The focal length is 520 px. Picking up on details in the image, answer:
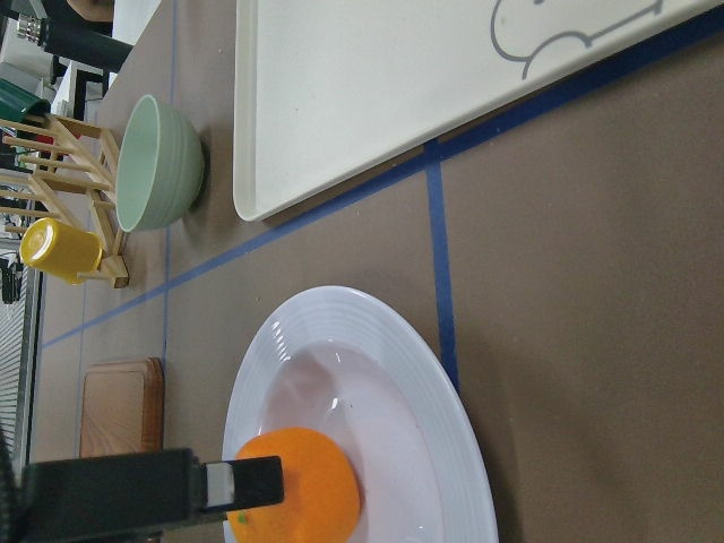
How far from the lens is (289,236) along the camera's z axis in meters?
0.38

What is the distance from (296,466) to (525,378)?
0.420 ft

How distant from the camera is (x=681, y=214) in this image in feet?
0.59

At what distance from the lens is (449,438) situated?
0.21 metres

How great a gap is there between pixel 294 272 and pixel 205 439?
0.652 ft

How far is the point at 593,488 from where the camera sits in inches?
7.69

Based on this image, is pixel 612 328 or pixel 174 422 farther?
pixel 174 422

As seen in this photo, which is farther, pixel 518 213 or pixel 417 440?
pixel 417 440

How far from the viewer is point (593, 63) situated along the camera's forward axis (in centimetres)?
20.9

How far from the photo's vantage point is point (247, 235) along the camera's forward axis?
437mm

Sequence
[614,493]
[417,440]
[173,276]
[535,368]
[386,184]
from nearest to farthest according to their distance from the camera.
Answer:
[614,493], [535,368], [417,440], [386,184], [173,276]

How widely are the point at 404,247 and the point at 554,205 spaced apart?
0.09m

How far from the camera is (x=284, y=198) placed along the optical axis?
1.204 ft

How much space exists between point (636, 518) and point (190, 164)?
438mm

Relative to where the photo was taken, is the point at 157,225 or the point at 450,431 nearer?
the point at 450,431

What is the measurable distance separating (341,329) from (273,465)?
74 millimetres

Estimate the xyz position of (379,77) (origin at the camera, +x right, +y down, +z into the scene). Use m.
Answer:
(0.010, -0.115, 0.313)

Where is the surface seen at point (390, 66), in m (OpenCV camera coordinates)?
(0.017, -0.119, 0.306)

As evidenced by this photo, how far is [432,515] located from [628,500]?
0.09 meters

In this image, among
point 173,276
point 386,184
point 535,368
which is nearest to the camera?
point 535,368

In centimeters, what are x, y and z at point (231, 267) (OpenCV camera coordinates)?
(-11.4, -0.2, 45.4)

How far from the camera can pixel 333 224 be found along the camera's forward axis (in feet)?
1.12

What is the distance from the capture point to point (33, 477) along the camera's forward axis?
184 millimetres
